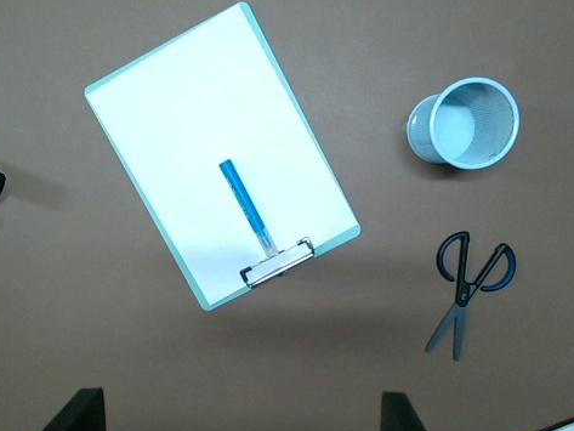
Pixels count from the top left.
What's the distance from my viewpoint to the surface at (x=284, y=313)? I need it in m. 0.588 meters
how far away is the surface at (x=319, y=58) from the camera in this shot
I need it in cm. 56.0 centimeters
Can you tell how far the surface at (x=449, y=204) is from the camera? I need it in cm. 57.4 centimeters
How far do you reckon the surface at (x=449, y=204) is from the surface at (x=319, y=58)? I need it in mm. 234 millimeters
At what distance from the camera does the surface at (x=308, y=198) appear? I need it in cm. 57.3 centimeters
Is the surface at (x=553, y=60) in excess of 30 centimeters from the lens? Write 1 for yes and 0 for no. 1
